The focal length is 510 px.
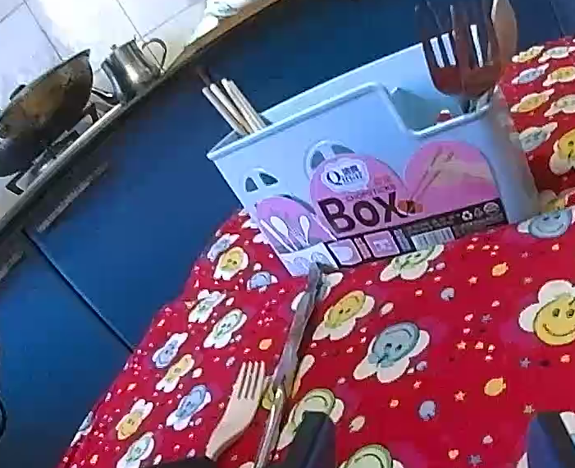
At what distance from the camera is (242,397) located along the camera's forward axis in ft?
0.955

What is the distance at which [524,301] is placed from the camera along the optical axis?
0.207m

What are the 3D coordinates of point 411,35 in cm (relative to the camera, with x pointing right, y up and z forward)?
(22.7, 40.5, 94.1)

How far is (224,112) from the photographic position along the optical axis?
1.239ft

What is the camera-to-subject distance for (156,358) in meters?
0.425

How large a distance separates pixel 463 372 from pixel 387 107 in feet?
0.470

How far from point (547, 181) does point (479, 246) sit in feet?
0.273

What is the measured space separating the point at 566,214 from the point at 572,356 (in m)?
0.097

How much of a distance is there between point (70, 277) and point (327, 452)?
76.2 cm

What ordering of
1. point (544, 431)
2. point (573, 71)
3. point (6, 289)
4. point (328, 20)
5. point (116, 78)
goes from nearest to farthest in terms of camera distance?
point (544, 431) → point (573, 71) → point (6, 289) → point (328, 20) → point (116, 78)

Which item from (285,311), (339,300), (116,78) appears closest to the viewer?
(339,300)

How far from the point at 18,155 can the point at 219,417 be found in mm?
809

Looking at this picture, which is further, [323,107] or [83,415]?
[83,415]

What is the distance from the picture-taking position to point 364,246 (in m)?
0.324

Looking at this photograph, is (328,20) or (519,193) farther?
(328,20)

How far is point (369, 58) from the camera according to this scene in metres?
0.917

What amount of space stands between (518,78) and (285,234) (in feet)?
0.929

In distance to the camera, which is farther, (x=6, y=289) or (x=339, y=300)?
(x=6, y=289)

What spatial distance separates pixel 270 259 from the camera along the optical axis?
0.452 meters

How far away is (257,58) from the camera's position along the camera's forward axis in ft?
2.748

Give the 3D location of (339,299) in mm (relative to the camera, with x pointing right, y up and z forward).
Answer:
(33, -41, 311)

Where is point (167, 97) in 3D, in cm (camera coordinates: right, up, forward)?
(-20.4, 22.2, 79.1)

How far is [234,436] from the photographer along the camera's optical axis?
267mm
